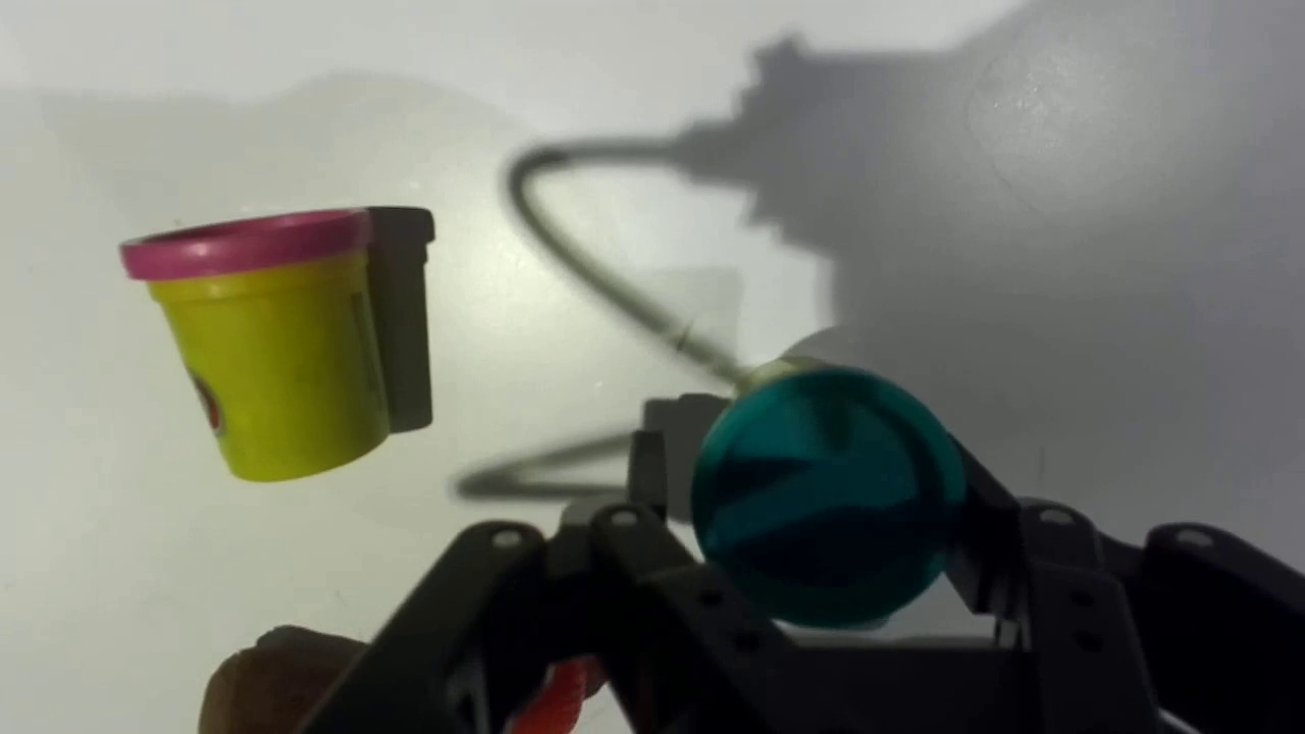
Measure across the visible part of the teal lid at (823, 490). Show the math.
Actual size ≈ 5.2 cm
Opposite edges: (735, 402), (923, 590)
Size in the image = √((923 - 735)² + (590 - 402)²) = 266 px
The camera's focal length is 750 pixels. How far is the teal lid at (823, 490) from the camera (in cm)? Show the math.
Distance from the camera = focal length × actual size / size in the image = 750 × 5.2 / 266 = 14.7 cm
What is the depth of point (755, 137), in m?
0.179
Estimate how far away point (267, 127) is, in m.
0.187
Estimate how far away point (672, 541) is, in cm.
11.7
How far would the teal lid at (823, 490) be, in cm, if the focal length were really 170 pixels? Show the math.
Distance from the camera = focal length × actual size / size in the image = 170 × 5.2 / 266 = 3.3 cm
